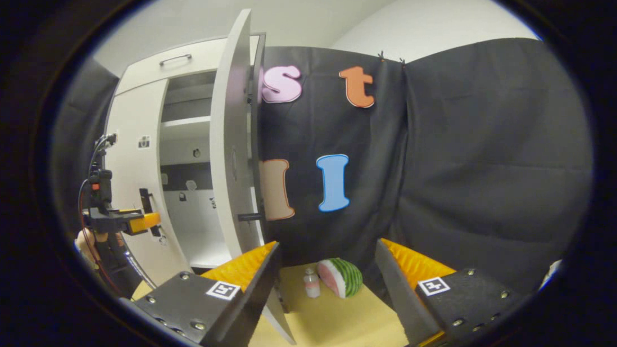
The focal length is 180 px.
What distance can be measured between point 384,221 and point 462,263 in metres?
0.442

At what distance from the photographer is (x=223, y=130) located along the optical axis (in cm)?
15.2

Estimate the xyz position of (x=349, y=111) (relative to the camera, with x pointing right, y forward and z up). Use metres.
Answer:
(0.168, 0.698, 0.292)

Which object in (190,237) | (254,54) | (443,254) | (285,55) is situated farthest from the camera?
(285,55)

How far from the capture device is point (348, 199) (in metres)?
0.755

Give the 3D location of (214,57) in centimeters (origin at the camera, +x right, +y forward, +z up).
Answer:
(-26.2, 33.6, 34.1)

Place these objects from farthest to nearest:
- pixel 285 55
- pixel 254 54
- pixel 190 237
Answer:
pixel 285 55 → pixel 190 237 → pixel 254 54

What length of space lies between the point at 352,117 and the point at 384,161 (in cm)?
24.6

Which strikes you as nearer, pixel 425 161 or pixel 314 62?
pixel 425 161

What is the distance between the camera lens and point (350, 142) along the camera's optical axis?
0.711 meters

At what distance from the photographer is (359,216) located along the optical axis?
29.77 inches

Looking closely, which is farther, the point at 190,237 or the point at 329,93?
the point at 329,93

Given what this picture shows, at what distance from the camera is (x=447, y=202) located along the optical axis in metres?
0.488

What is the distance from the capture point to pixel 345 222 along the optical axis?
0.771 m

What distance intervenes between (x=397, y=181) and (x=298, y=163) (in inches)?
17.22

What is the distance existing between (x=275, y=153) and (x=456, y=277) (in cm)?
68.0

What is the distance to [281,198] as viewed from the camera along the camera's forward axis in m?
0.712

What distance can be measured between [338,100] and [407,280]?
749 mm

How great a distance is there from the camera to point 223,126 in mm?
150

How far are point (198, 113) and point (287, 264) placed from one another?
83.8 cm

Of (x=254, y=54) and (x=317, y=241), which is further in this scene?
(x=317, y=241)

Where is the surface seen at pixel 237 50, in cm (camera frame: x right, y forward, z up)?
(-9.0, 15.5, 16.4)

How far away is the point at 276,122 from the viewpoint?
673 millimetres
